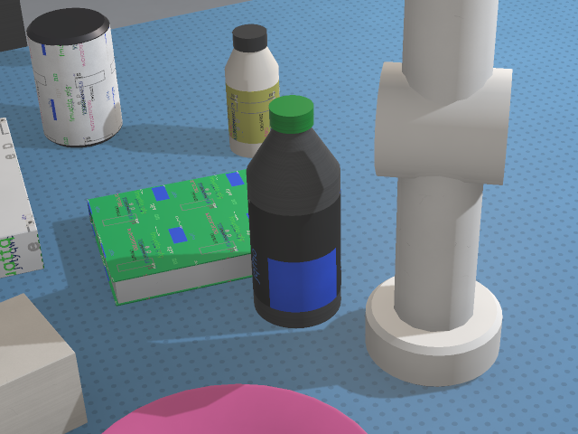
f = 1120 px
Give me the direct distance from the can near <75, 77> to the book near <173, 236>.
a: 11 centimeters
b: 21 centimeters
b

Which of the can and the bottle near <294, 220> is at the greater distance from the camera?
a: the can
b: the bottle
a

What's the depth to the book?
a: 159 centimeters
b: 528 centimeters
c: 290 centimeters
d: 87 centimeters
d

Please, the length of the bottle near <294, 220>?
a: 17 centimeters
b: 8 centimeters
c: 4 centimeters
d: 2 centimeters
a

